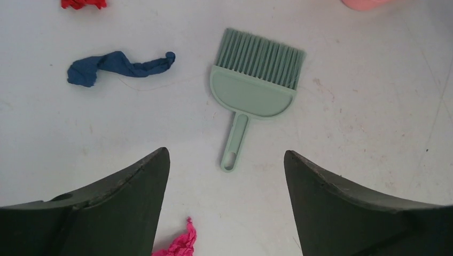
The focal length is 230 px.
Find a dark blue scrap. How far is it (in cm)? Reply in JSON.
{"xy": [120, 66], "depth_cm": 30.2}
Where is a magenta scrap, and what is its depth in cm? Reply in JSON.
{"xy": [178, 242], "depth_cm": 27.6}
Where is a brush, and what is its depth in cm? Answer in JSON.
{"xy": [253, 90], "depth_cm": 31.5}
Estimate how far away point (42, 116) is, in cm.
30.1
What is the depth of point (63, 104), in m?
0.304
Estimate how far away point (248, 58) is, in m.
0.324
